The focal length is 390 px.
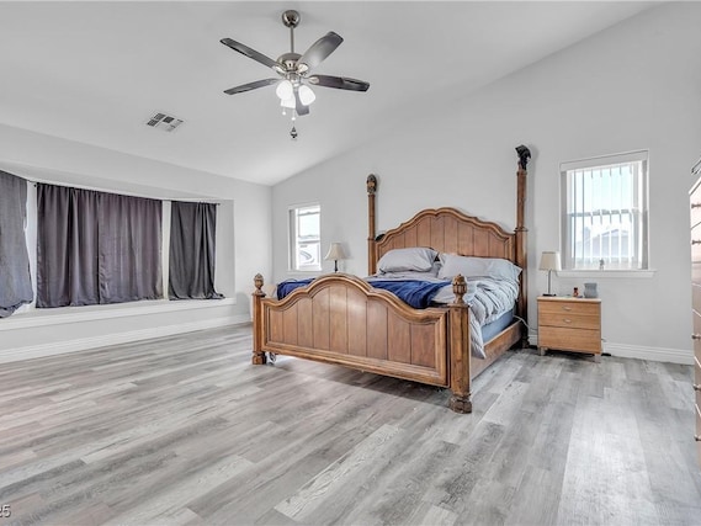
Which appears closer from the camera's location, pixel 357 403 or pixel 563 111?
pixel 357 403

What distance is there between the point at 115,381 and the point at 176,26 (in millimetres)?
2833

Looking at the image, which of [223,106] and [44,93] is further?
[223,106]

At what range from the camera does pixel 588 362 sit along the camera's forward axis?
3668 mm

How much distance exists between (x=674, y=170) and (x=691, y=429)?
2.52 metres

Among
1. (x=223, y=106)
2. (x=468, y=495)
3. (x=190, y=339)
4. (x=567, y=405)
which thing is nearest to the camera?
(x=468, y=495)

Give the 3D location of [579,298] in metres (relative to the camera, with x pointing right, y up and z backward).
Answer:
(2.21, -0.35, -3.83)

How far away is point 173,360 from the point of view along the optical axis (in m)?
3.76

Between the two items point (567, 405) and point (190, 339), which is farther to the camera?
point (190, 339)

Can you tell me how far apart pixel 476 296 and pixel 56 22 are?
3.55m

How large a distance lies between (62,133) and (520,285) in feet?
16.8

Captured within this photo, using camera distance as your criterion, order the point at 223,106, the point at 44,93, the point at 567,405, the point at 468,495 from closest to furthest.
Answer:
the point at 468,495
the point at 567,405
the point at 44,93
the point at 223,106

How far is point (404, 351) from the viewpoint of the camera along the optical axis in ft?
9.08

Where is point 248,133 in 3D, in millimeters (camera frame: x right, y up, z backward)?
(-1249, 1573, -4640)

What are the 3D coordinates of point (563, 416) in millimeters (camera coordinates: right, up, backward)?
(1295, -939, -2405)

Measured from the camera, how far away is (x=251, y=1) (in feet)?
9.09

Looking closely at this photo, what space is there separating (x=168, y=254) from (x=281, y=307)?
315 centimetres

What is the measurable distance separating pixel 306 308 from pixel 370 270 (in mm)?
2065

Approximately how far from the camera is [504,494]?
1.63 metres

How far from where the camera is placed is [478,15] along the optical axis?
3.29 metres

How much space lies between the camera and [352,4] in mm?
2954

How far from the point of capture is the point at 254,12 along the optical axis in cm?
288

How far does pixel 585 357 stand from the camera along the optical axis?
3840 millimetres
